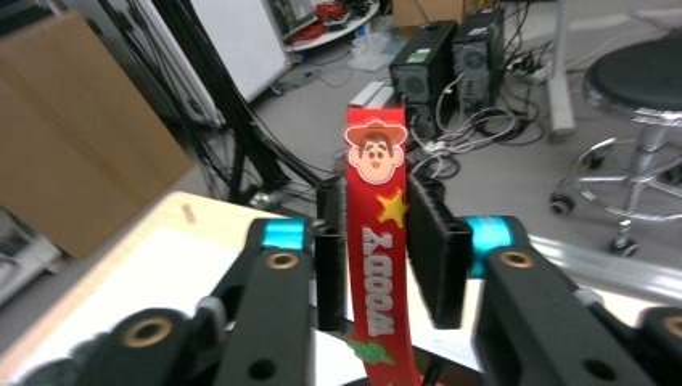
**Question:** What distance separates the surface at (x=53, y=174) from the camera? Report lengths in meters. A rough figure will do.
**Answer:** Around 1.5 meters.

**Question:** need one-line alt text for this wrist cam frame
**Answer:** A black robot gripper holds up a decorated red strip over a light table in a cluttered lab.

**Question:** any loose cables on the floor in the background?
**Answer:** yes, a tangle of them

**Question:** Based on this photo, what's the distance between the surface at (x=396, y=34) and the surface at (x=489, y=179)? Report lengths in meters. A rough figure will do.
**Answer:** Straight line: 1.5 meters.

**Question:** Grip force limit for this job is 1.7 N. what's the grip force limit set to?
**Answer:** 1.7 N

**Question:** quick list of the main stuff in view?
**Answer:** gripper, red strip, table, cardboard box, stool, cables, black computer-like boxes

